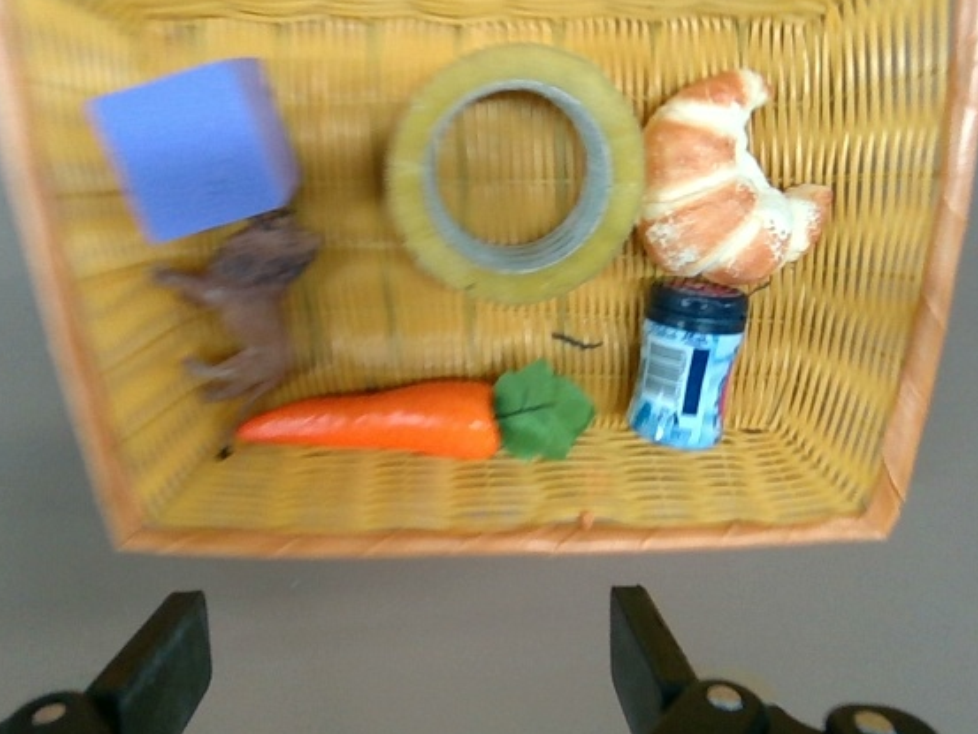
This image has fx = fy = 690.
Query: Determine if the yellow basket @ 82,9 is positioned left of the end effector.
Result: yes
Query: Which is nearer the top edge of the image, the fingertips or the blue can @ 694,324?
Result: The blue can @ 694,324 is nearer the top of the image than the fingertips.
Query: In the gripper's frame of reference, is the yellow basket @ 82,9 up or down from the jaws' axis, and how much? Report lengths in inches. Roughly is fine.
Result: The TCP, moving up or down in gripper coordinates to center on the yellow basket @ 82,9, needs to go 7 inches up.
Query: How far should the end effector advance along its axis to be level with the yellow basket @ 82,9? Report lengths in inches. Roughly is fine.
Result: Estimated 6 inches.
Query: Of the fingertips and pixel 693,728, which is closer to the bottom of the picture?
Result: Pixel 693,728 is nearer the bottom of the picture than the fingertips.
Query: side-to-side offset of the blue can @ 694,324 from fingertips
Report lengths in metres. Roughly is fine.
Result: 0.12 metres right to line up with the blue can @ 694,324.
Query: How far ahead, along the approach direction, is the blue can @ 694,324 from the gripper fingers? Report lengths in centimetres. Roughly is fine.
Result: Something like 17 centimetres.
